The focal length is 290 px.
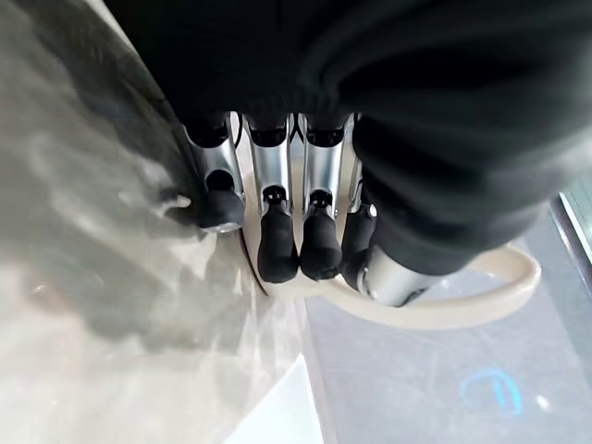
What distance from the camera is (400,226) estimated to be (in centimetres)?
7.1

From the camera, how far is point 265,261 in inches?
4.30

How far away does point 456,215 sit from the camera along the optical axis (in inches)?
2.41

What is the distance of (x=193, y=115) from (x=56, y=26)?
0.126 ft

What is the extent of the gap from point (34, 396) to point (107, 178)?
55mm

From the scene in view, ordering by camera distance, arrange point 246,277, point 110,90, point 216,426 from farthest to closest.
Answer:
point 246,277 → point 216,426 → point 110,90

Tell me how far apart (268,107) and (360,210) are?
6.9 cm

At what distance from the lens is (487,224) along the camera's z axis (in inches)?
2.43

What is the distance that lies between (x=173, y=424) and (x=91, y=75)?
108mm

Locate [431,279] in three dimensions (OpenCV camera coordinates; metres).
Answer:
(0.039, 0.013, 0.086)

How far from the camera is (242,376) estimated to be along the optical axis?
0.147 m

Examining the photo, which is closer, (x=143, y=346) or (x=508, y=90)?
(x=508, y=90)

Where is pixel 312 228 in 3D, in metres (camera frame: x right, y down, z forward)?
(0.005, -0.004, 0.118)

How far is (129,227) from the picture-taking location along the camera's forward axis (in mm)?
88

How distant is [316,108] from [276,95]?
0.010m

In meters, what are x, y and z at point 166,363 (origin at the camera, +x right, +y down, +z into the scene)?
(-0.044, 0.042, 0.097)

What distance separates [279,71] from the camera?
0.062 m

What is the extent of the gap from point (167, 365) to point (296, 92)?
93mm

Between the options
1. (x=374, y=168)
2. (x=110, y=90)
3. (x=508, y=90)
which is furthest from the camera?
(x=110, y=90)

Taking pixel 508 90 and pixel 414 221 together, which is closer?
pixel 508 90

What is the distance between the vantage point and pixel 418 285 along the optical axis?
0.293 feet

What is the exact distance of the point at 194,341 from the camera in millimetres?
115

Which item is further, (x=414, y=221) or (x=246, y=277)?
(x=246, y=277)
